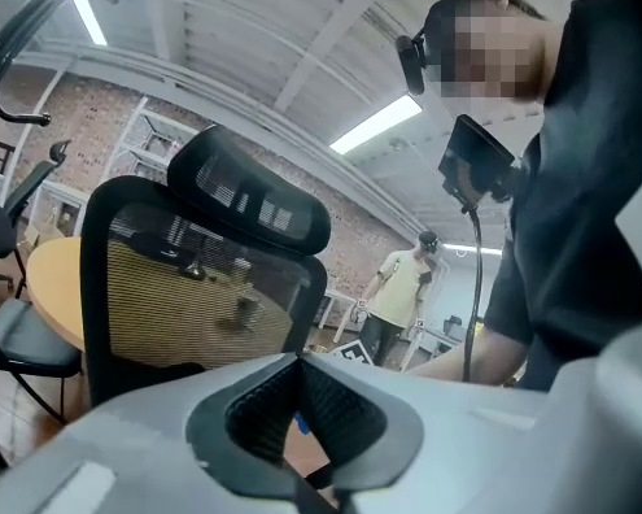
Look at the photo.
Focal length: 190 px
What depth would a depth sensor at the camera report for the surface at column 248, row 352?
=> approx. 0.38 m
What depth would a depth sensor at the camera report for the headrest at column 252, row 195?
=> approx. 0.34 m
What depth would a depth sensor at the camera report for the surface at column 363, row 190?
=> approx. 3.39 m
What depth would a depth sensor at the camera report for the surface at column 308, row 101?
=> approx. 2.23 m
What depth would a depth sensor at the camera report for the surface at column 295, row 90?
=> approx. 1.79 m
